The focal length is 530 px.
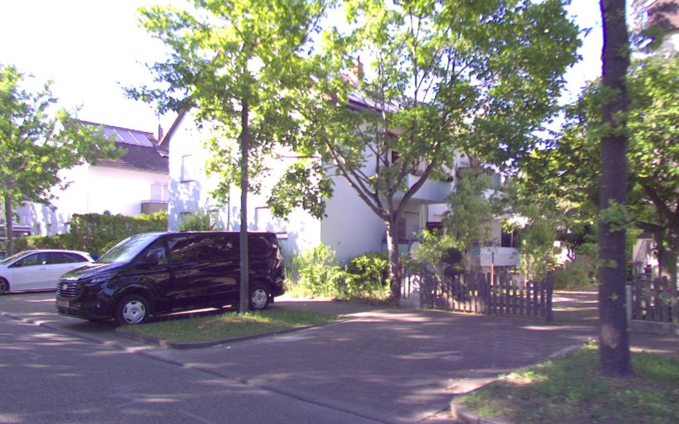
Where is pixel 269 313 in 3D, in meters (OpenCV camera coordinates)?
(-1.53, 2.17, 11.56)

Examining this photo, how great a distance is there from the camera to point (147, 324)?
1109 centimetres

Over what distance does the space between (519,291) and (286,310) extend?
5364 millimetres

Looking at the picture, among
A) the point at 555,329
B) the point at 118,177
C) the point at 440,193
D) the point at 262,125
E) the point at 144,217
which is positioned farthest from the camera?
the point at 118,177

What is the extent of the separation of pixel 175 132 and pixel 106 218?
22.2 ft

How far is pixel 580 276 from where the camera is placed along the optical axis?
2112 centimetres

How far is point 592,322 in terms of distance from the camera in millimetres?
10117

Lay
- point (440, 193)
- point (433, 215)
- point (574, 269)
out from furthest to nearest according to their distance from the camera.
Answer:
point (433, 215)
point (440, 193)
point (574, 269)

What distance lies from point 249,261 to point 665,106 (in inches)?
335

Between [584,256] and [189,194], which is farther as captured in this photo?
[189,194]

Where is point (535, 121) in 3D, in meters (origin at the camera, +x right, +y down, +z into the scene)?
(4.51, -2.02, 12.08)

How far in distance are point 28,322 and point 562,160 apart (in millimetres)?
12583

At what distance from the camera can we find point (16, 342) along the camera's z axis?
9008mm

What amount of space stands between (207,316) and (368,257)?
808 cm

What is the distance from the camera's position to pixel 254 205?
21964 mm

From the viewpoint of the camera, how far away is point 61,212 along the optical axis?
3755 centimetres

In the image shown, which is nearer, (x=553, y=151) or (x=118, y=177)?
(x=553, y=151)

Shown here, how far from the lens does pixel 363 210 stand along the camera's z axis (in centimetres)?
2098

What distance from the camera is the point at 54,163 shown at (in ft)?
82.4

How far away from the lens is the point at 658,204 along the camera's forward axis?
461 inches

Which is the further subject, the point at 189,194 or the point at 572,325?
the point at 189,194

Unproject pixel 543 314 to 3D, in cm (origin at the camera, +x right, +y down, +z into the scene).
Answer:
(462, 225, 1171)

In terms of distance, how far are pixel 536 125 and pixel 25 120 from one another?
859 inches
